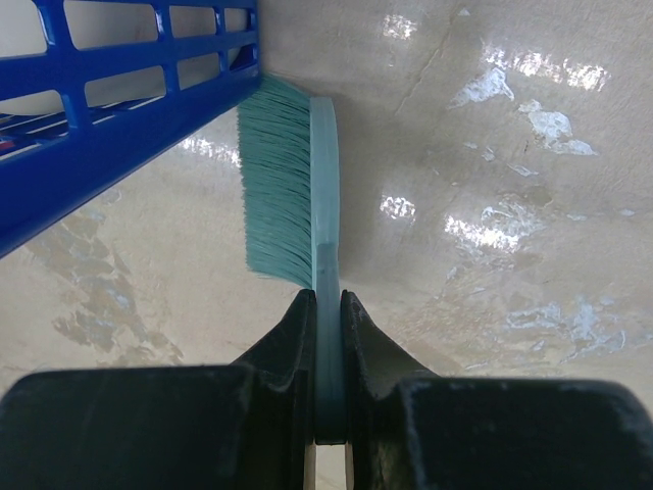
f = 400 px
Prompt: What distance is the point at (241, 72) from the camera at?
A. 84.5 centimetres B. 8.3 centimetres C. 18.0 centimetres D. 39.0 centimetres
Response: C. 18.0 centimetres

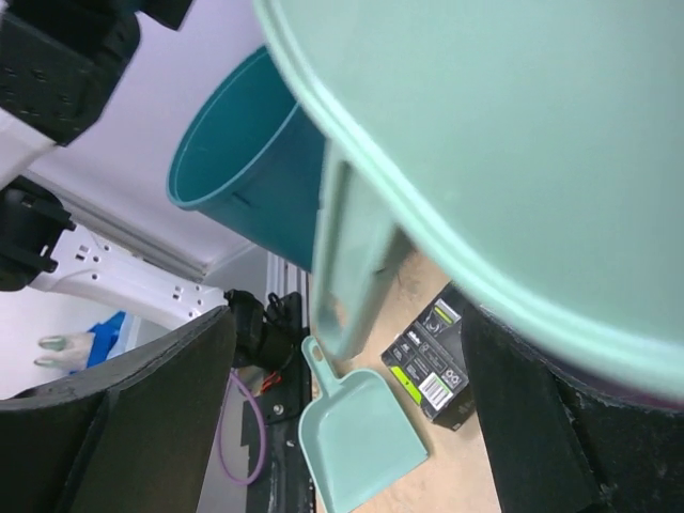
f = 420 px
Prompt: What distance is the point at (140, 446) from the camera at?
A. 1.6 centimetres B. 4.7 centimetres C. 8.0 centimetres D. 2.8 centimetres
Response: C. 8.0 centimetres

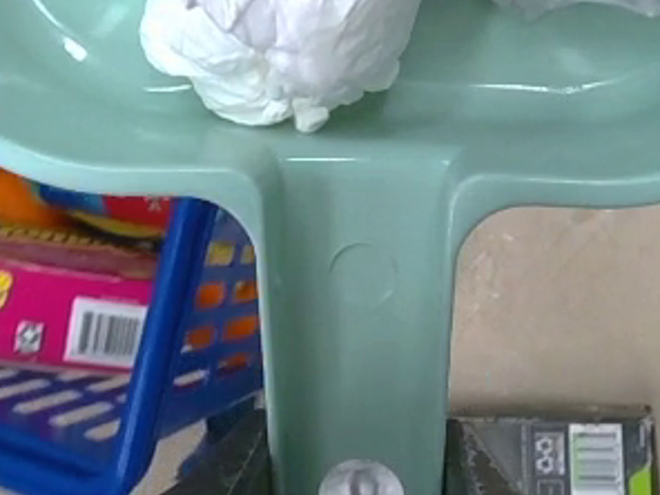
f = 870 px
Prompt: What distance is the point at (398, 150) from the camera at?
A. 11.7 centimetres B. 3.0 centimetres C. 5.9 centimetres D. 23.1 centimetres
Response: A. 11.7 centimetres

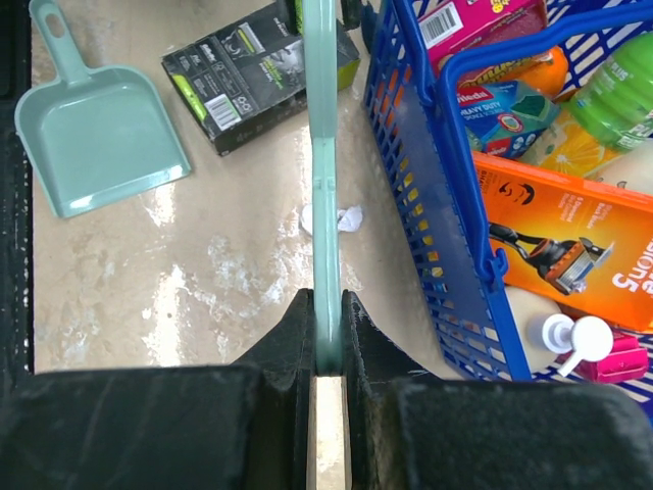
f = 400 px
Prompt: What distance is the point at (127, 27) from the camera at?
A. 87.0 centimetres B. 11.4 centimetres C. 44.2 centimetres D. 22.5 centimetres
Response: C. 44.2 centimetres

